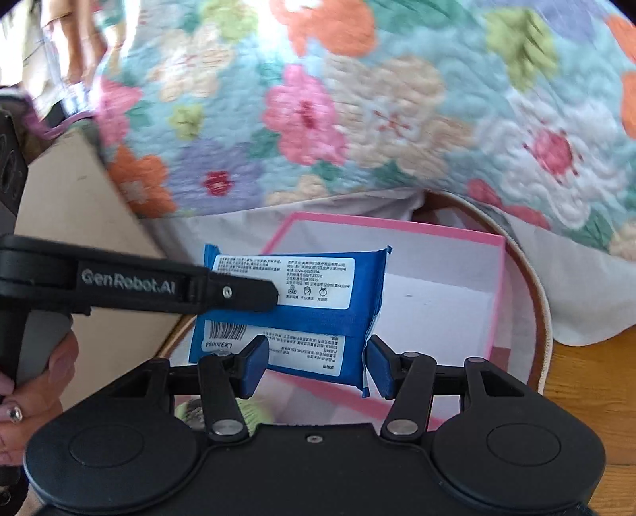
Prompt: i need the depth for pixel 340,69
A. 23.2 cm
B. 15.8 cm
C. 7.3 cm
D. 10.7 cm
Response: A. 23.2 cm

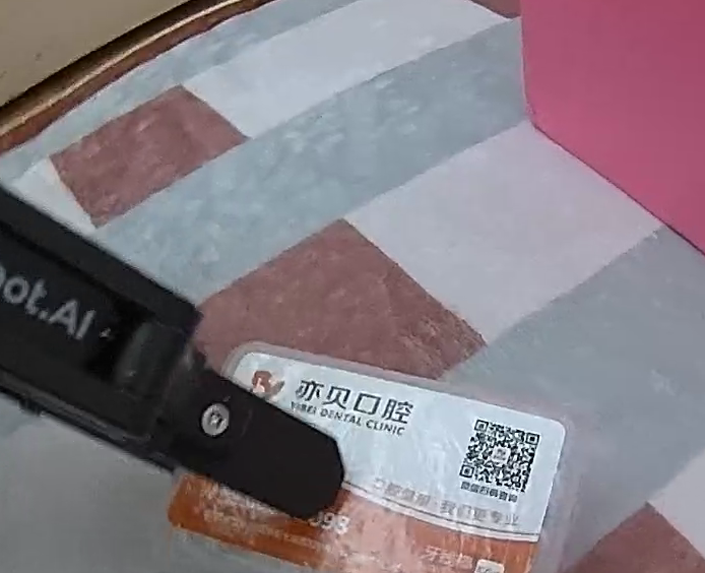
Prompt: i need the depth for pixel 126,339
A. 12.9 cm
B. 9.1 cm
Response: B. 9.1 cm

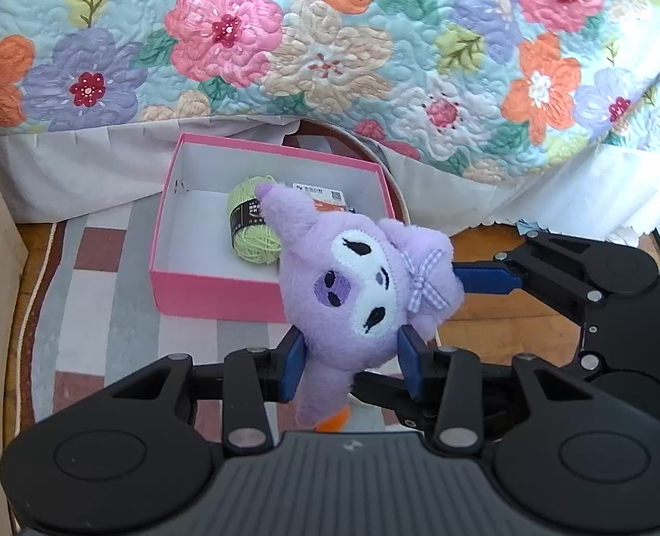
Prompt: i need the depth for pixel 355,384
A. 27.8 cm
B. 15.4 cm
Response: B. 15.4 cm

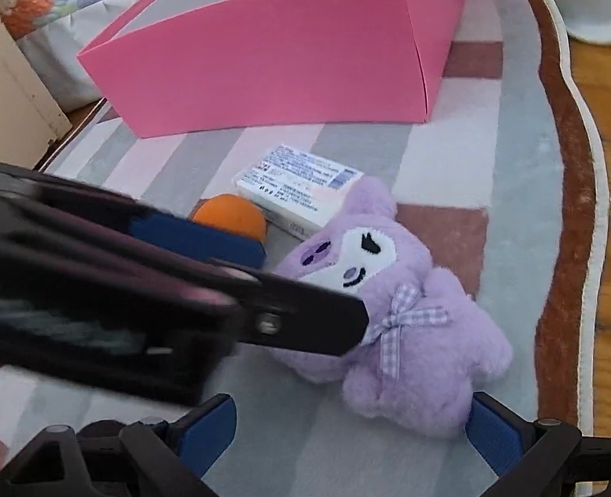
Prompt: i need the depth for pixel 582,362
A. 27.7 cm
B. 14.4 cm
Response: B. 14.4 cm

